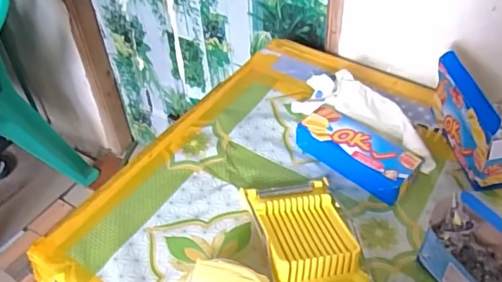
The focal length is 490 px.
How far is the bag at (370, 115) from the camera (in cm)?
77.8
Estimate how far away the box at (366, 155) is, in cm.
72.2
